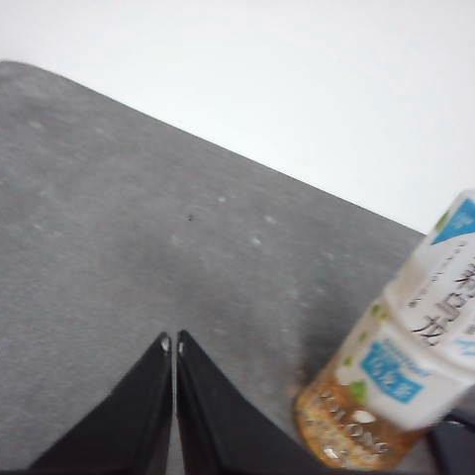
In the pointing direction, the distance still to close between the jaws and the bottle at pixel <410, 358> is 8.6 cm.
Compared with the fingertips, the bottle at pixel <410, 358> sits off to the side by 11.7 cm to the right.
